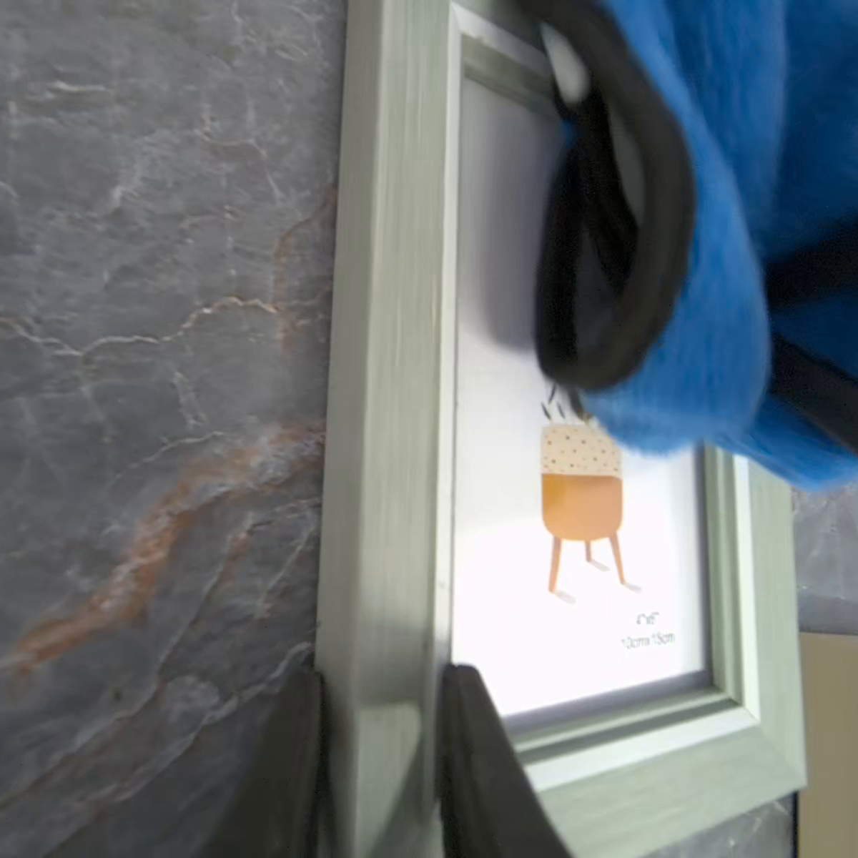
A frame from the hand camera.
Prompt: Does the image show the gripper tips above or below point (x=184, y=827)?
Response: above

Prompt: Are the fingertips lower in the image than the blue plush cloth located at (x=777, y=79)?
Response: yes

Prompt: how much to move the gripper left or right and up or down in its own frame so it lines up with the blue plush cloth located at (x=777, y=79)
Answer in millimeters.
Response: right 77 mm, then up 101 mm

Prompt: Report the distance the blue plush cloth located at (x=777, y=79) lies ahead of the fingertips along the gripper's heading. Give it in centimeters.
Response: approx. 4.5 cm

